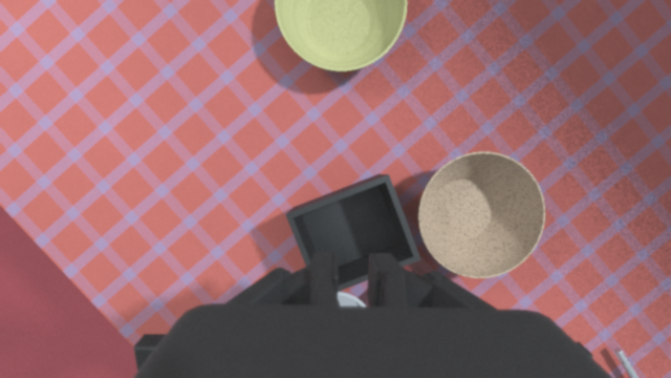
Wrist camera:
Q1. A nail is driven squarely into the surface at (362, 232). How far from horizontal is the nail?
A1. About 90°.

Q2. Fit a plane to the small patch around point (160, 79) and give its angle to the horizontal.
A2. About 0°.

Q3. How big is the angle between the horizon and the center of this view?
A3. About 87°.

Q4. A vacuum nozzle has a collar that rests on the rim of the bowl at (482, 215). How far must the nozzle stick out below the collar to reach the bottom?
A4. About 33 mm.

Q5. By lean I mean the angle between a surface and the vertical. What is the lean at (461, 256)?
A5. About 34°.

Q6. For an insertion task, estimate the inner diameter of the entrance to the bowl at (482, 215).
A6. About 90 mm.

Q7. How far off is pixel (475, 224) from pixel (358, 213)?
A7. About 99 mm.

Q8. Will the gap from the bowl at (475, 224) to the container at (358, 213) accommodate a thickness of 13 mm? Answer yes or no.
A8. No.

